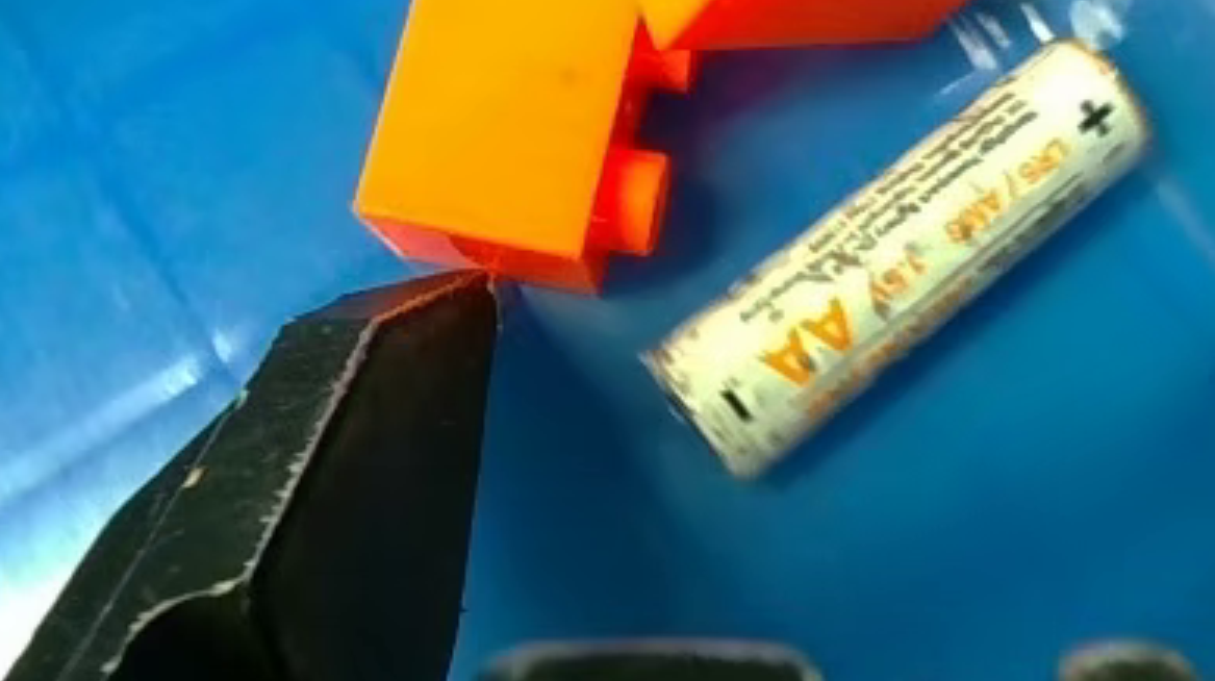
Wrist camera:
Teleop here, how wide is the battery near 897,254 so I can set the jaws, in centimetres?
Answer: 1.3 centimetres
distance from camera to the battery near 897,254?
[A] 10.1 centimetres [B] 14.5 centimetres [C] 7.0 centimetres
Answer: A
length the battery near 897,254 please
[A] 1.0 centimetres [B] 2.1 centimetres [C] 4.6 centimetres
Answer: C
